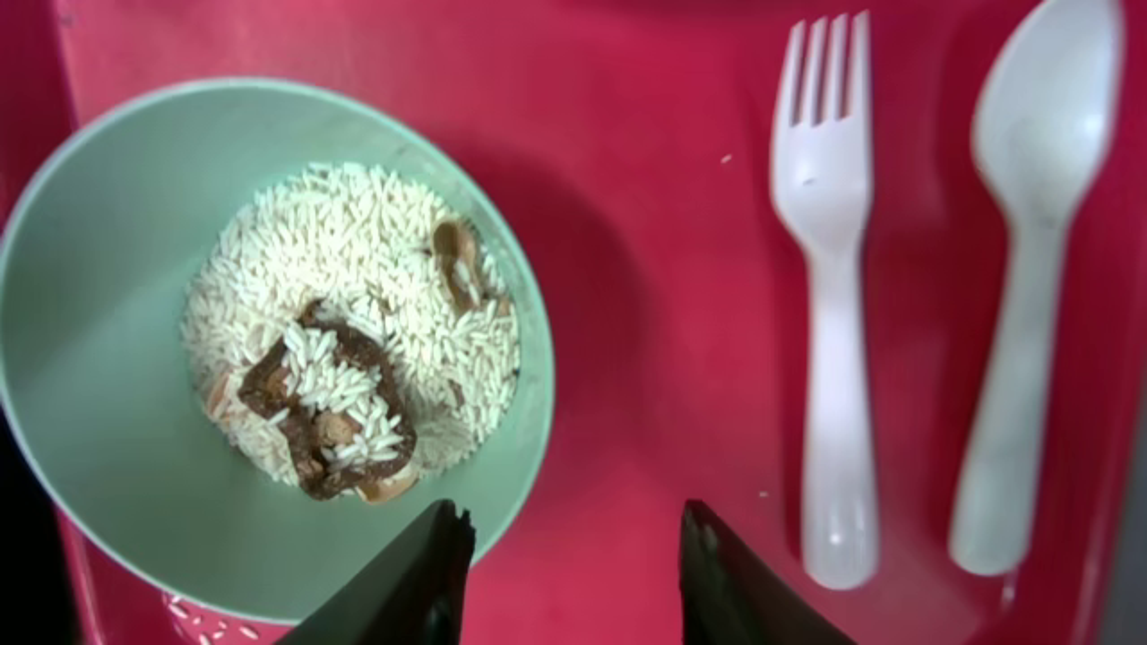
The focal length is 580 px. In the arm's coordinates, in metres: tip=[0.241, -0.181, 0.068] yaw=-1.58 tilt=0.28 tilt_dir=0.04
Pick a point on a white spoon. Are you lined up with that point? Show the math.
White spoon: pixel (1045, 110)
Going straight down, the gripper lands at: (575, 395)
Error right in the image ≈ 0.117 m
Error up in the image ≈ 0.079 m
Image right, in the arm's axes = (cos(yaw), sin(yaw)) = (cos(-1.58), sin(-1.58)) = (-0.009, -1.000)
Image up, in the arm's axes = (-sin(yaw), cos(yaw)) = (1.000, -0.009)
Move = error right × image right + error up × image up = 0.117 × (-0.009, -1.000) + 0.079 × (1.000, -0.009) = (0.078, -0.118) m
Target = tip + move = (0.241, -0.181) + (0.078, -0.118) = (0.319, -0.299) m
Length of the move = √(0.078² + (-0.118)²) = 0.141 m
Lined up (within 0.02 m)? 0.141 ≥ 0.02, so no
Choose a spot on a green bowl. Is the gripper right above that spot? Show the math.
Green bowl: pixel (129, 203)
Going straight down, the gripper lands at: (575, 395)
Error right in the image ≈ -0.098 m
Error up in the image ≈ 0.052 m
Image right, in the arm's axes = (cos(yaw), sin(yaw)) = (cos(-1.58), sin(-1.58)) = (-0.009, -1.000)
Image up, in the arm's axes = (-sin(yaw), cos(yaw)) = (1.000, -0.009)
Move = error right × image right + error up × image up = -0.098 × (-0.009, -1.000) + 0.052 × (1.000, -0.009) = (0.053, 0.098) m
Target = tip + move = (0.241, -0.181) + (0.053, 0.098) = (0.294, -0.083) m
Length of the move = √(0.053² + 0.098²) = 0.111 m
Lined up (within 0.02 m)? 0.111 ≥ 0.02, so no
